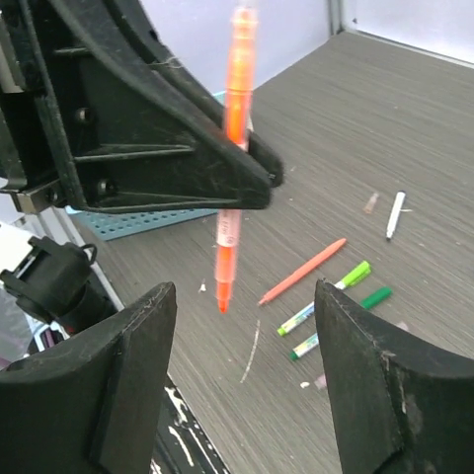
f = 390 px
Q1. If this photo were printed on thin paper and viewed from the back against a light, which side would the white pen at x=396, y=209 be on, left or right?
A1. left

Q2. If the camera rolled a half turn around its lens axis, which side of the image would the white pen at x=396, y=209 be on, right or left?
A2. left

